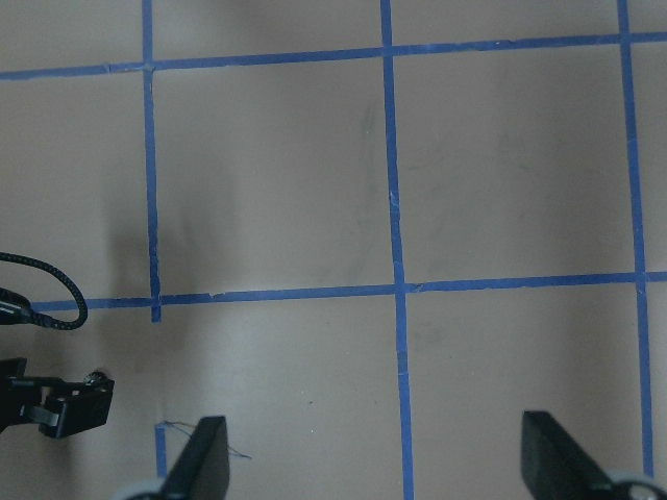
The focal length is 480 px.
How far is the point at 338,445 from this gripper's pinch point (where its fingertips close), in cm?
35.4

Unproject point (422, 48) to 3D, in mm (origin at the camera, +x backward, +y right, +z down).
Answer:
(-485, 87, -202)

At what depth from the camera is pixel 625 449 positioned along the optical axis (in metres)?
0.480

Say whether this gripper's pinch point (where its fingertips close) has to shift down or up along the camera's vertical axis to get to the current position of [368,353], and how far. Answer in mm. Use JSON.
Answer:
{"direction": "down", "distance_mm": 46}

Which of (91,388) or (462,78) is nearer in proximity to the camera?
(91,388)

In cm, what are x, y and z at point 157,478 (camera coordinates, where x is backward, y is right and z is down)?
(-48.9, -18.0, 23.1)

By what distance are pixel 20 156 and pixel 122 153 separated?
0.349ft

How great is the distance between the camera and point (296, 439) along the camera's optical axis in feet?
1.596

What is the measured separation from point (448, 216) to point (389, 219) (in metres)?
0.059

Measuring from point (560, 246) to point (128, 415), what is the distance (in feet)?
1.526

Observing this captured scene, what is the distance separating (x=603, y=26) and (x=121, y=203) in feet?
1.692

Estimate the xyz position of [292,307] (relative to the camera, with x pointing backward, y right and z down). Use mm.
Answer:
(-487, -44, 58)

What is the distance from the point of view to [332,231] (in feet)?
1.596

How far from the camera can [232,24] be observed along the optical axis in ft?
1.605

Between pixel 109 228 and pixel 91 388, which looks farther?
pixel 109 228

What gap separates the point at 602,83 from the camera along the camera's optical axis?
48.1cm

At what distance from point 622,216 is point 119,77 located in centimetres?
52.4

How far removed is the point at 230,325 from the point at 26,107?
1.003 ft

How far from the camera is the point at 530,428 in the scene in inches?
5.42

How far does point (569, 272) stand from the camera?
0.481 meters

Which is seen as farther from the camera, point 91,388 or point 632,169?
point 632,169

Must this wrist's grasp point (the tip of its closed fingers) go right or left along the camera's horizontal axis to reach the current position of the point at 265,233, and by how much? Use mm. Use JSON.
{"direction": "left", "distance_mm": 83}

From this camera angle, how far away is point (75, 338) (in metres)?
0.491

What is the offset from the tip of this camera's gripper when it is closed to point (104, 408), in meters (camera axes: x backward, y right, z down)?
(-0.241, -0.203, 0.074)

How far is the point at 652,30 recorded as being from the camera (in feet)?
1.573
